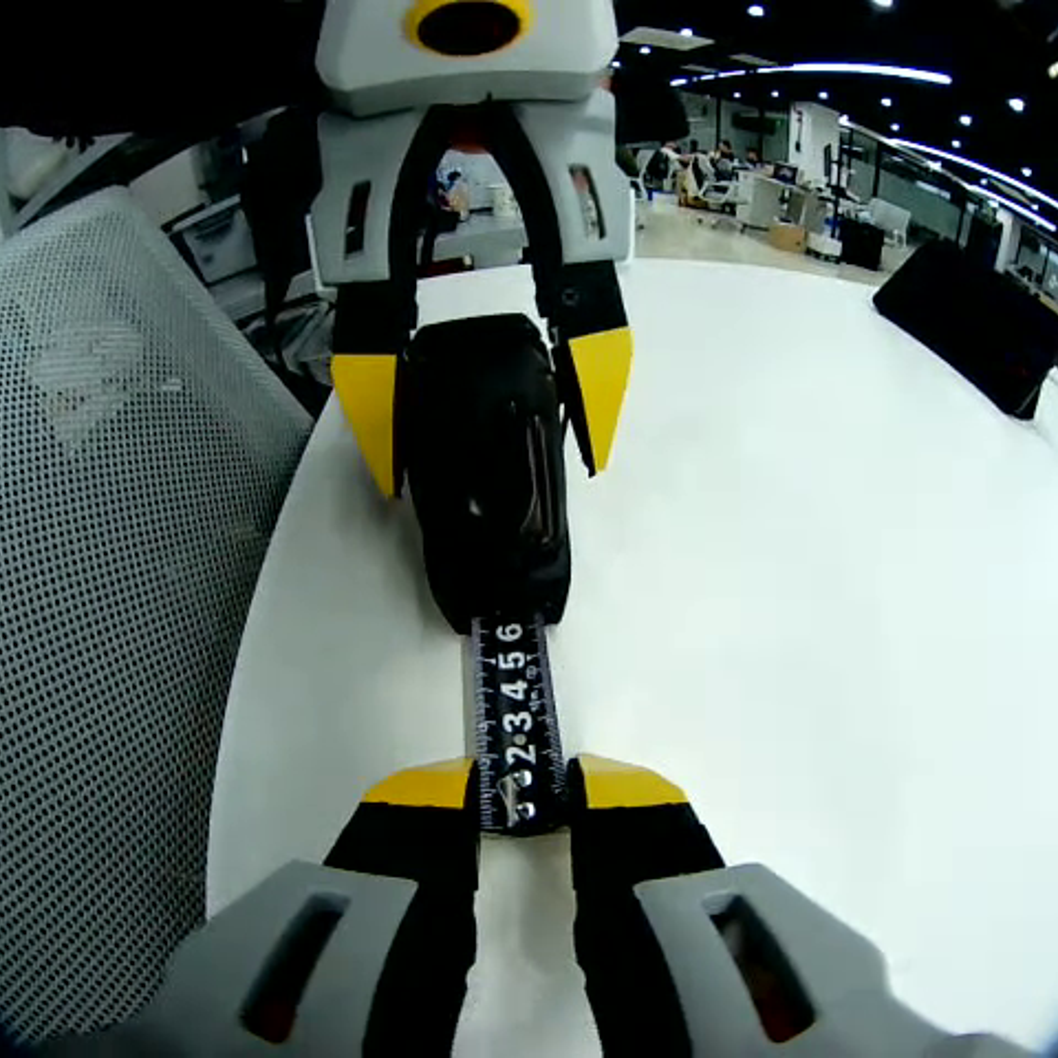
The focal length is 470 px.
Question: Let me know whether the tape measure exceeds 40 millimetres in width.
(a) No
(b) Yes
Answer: a

